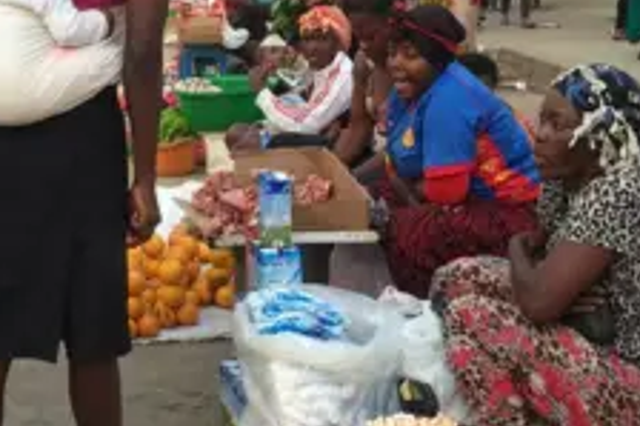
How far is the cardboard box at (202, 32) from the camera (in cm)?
819.5
